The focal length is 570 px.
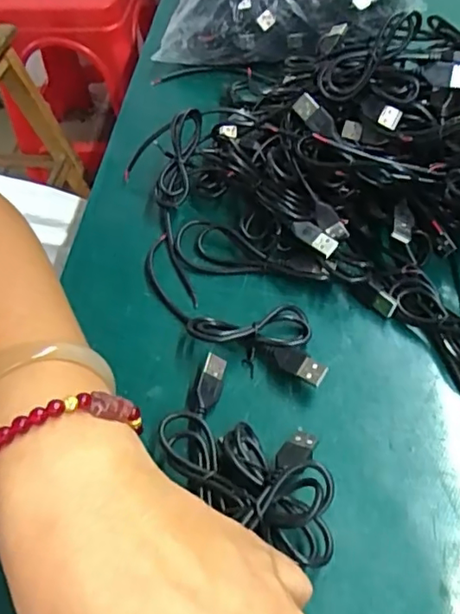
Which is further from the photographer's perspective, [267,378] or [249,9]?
[249,9]

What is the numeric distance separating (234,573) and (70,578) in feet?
0.168

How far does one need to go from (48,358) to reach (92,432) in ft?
0.126

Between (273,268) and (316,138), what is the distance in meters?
0.085

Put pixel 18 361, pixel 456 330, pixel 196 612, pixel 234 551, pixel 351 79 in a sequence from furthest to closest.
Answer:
pixel 351 79 > pixel 456 330 > pixel 18 361 > pixel 234 551 > pixel 196 612

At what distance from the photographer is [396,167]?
0.344m

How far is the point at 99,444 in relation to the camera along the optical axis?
0.203 metres

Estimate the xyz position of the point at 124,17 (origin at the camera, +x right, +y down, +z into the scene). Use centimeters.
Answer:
(-21.3, -58.4, 113.8)

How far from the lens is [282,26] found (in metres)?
0.473

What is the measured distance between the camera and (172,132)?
39.9 centimetres

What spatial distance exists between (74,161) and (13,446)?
46.11 inches

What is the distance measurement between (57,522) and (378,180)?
0.876 ft

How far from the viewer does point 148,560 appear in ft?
0.599

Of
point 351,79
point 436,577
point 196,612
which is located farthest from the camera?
point 351,79

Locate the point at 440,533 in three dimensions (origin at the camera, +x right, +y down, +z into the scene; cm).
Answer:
(9.9, 10.6, 26.7)

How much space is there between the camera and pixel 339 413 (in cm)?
30.7

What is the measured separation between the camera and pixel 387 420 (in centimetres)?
30.6

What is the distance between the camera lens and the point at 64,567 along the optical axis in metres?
0.177

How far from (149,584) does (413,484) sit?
156 millimetres

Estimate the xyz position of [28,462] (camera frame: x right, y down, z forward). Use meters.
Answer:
(-0.065, 0.050, 0.193)

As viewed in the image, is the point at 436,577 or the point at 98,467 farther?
the point at 436,577

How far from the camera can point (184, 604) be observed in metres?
0.178

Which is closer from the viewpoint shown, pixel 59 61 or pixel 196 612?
pixel 196 612
